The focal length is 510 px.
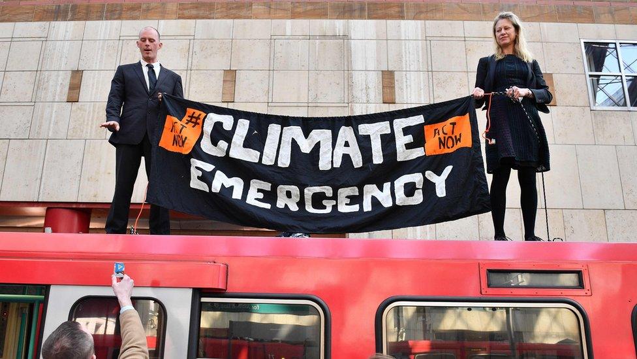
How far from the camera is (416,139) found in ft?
12.9

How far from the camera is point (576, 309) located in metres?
2.90

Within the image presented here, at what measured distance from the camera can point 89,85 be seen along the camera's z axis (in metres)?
9.49

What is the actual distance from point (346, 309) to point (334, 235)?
19.8 ft

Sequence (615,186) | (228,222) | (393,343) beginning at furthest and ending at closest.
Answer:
(615,186) → (228,222) → (393,343)

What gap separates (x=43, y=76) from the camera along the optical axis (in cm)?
959

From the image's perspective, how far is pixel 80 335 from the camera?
2123 millimetres

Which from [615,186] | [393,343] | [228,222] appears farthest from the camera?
[615,186]

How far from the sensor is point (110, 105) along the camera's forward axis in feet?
13.5

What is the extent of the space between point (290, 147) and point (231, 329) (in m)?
1.58

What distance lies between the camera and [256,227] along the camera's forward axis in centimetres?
382

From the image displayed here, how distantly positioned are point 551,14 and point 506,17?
6.81m

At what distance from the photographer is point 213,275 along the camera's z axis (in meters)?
2.87

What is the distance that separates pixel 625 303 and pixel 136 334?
266 cm

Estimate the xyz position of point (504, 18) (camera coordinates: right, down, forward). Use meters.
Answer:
(1.50, -1.29, 4.08)

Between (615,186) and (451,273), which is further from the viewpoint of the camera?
(615,186)

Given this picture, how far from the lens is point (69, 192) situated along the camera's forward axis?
356 inches

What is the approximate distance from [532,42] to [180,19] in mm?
6766

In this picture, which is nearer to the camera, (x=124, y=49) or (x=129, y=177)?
(x=129, y=177)

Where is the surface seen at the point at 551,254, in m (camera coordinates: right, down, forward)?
(1.40, 0.45, 3.05)

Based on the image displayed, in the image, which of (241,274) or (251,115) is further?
(251,115)

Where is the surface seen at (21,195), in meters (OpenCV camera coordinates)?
(-5.29, 0.28, 9.07)

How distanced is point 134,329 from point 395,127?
7.99 ft
